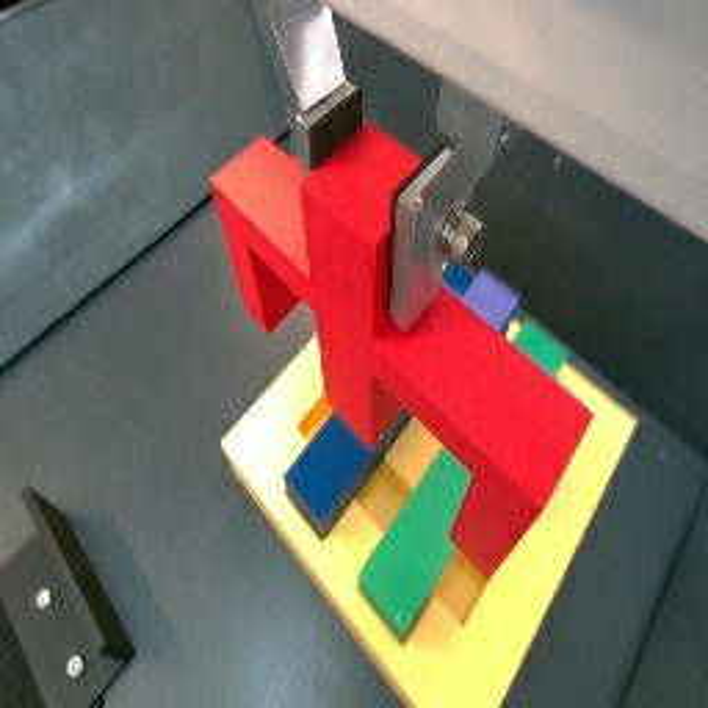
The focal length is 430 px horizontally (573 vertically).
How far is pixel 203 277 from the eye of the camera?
472mm

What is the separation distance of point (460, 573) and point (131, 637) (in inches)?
9.82

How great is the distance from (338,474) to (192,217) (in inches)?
13.31

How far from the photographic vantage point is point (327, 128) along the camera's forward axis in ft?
0.437

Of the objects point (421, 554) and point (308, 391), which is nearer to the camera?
point (421, 554)

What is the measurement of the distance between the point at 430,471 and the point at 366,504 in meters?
0.055

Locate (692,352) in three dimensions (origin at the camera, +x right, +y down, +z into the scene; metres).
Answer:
(0.270, -0.001, 0.332)

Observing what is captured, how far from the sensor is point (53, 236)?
0.444 metres

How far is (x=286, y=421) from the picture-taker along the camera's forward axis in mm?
339

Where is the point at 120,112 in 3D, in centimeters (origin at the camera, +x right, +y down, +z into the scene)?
(-25.0, -20.1, 47.3)

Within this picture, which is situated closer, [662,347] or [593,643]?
[593,643]

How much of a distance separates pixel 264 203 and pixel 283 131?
0.424m

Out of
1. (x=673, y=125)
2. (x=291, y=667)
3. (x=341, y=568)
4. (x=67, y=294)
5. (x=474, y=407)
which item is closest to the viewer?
(x=673, y=125)

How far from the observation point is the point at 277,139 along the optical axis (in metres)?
0.564

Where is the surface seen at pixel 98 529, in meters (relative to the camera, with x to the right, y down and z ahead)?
(-0.209, 0.111, 0.361)

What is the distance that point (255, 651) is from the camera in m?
0.321

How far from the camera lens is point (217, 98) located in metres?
0.523

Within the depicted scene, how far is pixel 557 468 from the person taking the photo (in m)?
0.128

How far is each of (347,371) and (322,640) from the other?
21.7 cm

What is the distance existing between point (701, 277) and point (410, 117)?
0.948 feet

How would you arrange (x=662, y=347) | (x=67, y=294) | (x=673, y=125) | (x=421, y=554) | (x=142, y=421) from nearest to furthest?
(x=673, y=125), (x=421, y=554), (x=662, y=347), (x=142, y=421), (x=67, y=294)

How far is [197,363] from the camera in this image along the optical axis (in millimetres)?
427

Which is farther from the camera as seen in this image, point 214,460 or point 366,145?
point 214,460
